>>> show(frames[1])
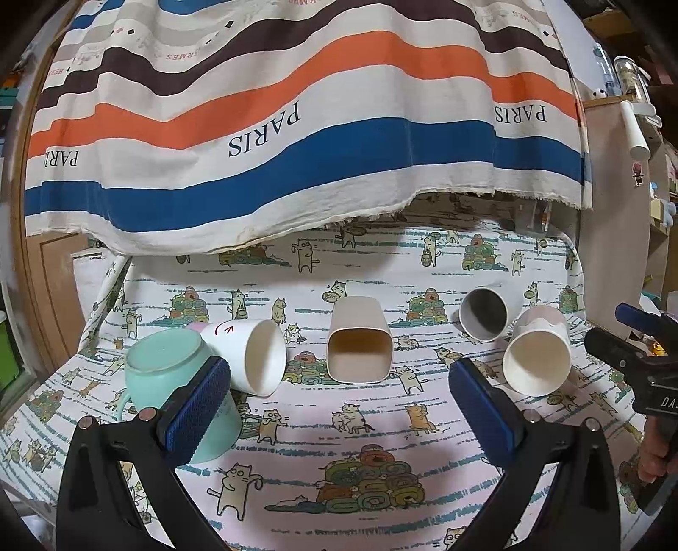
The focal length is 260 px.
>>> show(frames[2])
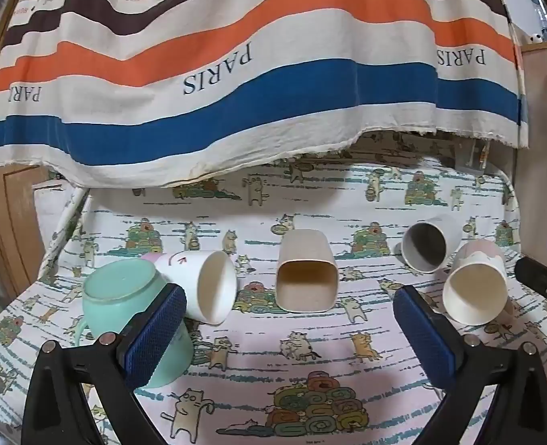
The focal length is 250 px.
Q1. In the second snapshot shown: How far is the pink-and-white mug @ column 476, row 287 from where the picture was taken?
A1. The pink-and-white mug @ column 476, row 287 sits about 21.8 centimetres away.

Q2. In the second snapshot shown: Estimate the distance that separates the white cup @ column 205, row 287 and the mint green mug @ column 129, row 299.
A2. About 12.9 centimetres.

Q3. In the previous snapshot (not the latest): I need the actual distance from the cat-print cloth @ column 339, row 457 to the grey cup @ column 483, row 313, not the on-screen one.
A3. Close to 33.9 centimetres.

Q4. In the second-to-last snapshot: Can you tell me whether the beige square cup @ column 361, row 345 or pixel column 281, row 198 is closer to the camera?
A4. Closer: pixel column 281, row 198

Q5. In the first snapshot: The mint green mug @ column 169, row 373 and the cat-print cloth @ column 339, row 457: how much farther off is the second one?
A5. I'd say 3.3 centimetres.

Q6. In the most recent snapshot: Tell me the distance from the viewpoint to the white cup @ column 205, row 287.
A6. 27.3 centimetres from the camera.

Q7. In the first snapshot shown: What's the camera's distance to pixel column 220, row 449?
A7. Roughly 16.3 centimetres.

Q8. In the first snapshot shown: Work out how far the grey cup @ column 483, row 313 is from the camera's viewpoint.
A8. Approximately 39.0 centimetres.

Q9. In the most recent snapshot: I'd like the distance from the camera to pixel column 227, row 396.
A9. About 16.0 centimetres from the camera.

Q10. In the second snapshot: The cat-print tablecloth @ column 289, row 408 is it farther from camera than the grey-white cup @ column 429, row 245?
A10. no

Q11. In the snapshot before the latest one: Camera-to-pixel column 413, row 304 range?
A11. Around 41.4 centimetres.

